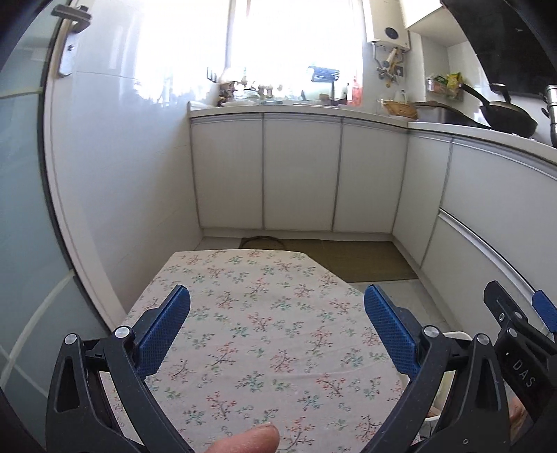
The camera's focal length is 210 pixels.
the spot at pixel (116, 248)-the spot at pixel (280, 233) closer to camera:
the spot at pixel (116, 248)
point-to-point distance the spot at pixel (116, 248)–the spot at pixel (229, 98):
124 centimeters
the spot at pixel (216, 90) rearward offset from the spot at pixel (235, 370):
95 centimeters
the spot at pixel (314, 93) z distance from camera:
123 centimeters
